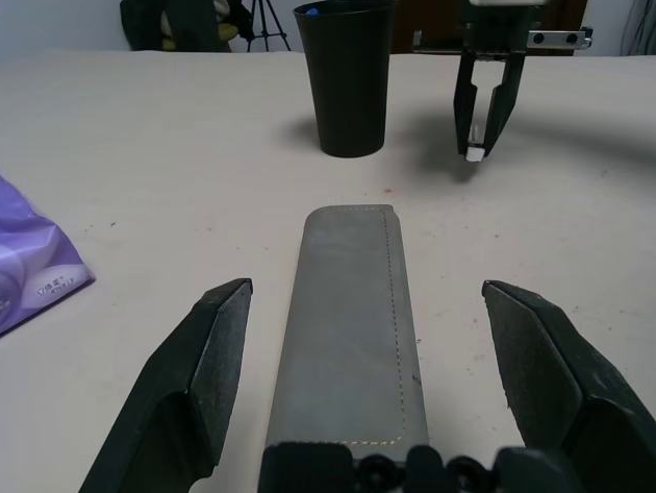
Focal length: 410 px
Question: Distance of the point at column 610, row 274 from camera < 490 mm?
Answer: yes

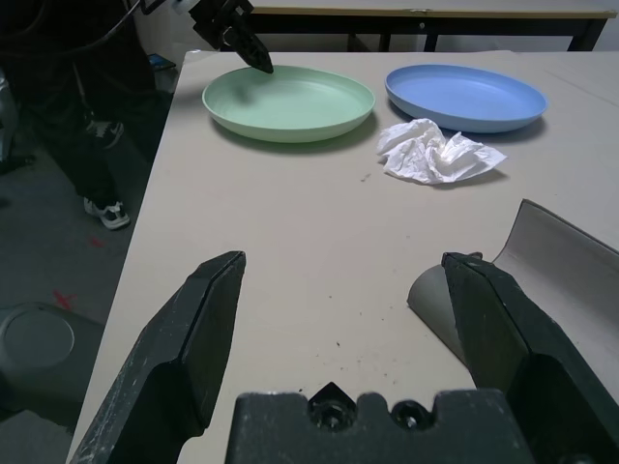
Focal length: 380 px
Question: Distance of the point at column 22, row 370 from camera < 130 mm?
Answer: no

